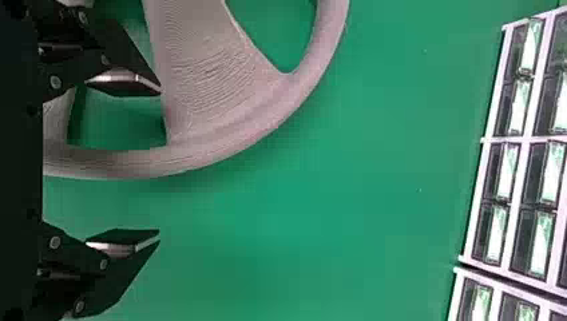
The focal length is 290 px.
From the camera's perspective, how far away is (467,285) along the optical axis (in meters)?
0.357

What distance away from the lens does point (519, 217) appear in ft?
1.087

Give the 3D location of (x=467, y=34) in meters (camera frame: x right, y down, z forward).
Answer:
(0.233, -0.165, 0.365)

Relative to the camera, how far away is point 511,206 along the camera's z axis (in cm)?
34.0

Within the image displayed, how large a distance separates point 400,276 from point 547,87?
0.282 metres

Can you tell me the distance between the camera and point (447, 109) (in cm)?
35.7

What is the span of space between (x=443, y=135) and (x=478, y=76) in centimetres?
10.3

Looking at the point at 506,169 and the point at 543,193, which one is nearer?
the point at 543,193

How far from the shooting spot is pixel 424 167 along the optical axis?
1.144 ft

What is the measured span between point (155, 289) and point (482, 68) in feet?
1.535

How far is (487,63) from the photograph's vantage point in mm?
387

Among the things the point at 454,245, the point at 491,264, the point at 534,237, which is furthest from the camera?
the point at 454,245

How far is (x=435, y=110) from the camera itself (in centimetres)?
35.0

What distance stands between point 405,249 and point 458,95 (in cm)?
20.4

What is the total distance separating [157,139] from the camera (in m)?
0.264

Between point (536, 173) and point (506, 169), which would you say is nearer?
point (536, 173)

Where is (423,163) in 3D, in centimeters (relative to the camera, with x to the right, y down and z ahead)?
(16.7, 0.1, 34.8)

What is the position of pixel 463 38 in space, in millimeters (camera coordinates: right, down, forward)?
(226, -159, 362)

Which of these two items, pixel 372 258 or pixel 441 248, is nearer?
pixel 372 258

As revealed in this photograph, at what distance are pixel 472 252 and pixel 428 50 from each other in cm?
25.9

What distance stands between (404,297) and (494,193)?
173 mm

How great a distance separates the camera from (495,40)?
0.392 meters

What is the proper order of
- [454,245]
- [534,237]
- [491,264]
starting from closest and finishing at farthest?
1. [534,237]
2. [491,264]
3. [454,245]
